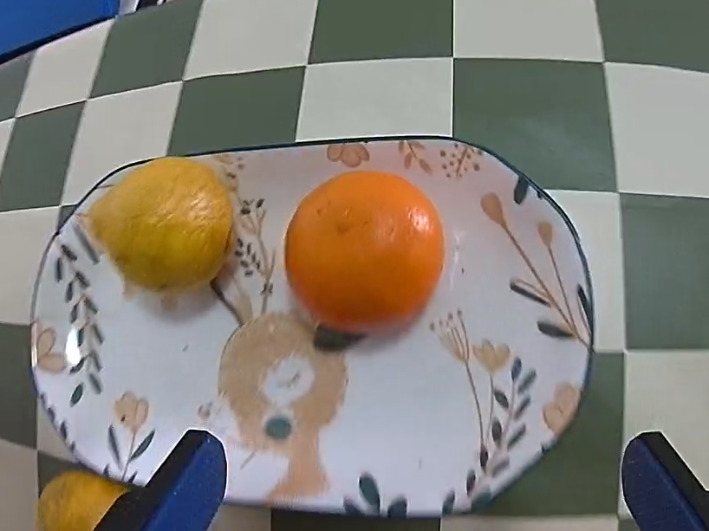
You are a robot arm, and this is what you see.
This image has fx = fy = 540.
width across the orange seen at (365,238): 60 millimetres.
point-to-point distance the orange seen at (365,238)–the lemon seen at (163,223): 82 millimetres.
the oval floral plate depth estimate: 224 millimetres.
